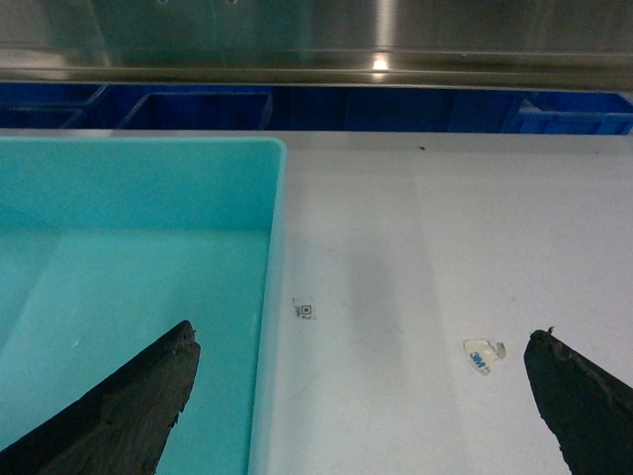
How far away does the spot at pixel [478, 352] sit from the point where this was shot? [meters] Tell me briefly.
Estimated at 0.29 meters.

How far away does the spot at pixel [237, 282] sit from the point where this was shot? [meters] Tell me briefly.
Estimated at 0.33 meters.

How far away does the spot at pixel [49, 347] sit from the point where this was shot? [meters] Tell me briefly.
Estimated at 0.30 meters.

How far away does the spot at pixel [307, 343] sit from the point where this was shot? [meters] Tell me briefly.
Estimated at 0.30 meters.

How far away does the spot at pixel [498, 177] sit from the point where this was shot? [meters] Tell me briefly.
Estimated at 0.42 meters.

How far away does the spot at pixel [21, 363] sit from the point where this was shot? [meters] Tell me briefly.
Estimated at 0.29 meters.

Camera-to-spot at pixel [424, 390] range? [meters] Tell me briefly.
Maybe 0.28 meters.

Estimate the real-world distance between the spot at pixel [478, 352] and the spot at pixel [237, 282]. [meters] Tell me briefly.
Somewhere around 0.20 meters.

